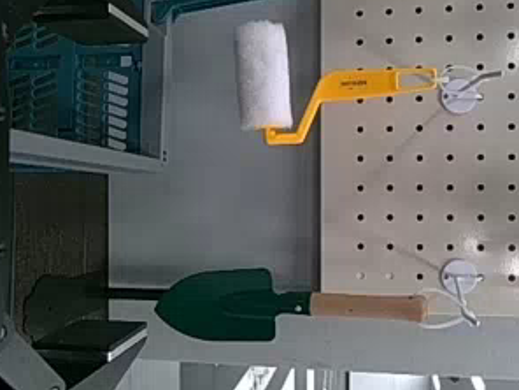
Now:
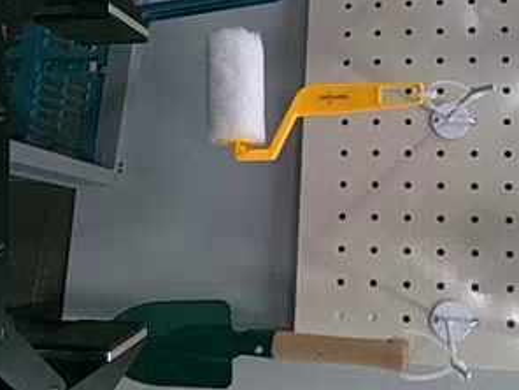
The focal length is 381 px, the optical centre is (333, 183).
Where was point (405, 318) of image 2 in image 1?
[419, 276]
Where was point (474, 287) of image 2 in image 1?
[479, 247]
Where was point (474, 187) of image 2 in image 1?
[480, 158]
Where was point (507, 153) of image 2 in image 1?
[511, 126]
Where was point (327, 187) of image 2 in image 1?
[345, 161]
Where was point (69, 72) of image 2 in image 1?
[107, 67]
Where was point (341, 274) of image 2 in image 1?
[360, 240]
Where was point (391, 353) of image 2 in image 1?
[412, 308]
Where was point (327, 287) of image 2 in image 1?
[348, 251]
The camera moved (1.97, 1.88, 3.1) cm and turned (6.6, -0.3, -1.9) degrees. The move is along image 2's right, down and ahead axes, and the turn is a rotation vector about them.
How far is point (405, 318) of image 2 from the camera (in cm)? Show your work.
In image 1: (419, 276)
Lens distortion: small
Without the rotation = (419, 276) rotated by (-6.6, 0.3, 1.9) degrees = (420, 327)
Disparity in x = 420 - 405 = 15 px
Pixels from centre = 420 - 333 = 87 px
Depth = (focal length × move right - pixels from centre × move ahead) / disparity = (381 × 1.97 - 87 × 3.1) / 15 = (750.57 - 269.7) / 15 = 480.87 / 15 = 32.1 cm
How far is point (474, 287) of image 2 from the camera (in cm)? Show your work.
In image 1: (479, 247)
Lens distortion: small
Without the rotation = (479, 247) rotated by (-6.6, 0.3, 1.9) degrees = (482, 298)
Disparity in y = 298 - 287 = 11 px
Pixels from centre = 298 - 183 = 115 px
Depth = (focal length × move down - pixels from centre × move ahead) / disparity = (381 × 1.88 - 115 × 3.1) / 11 = (716.28 - 356.5) / 11 = 359.78 / 11 = 32.7 cm
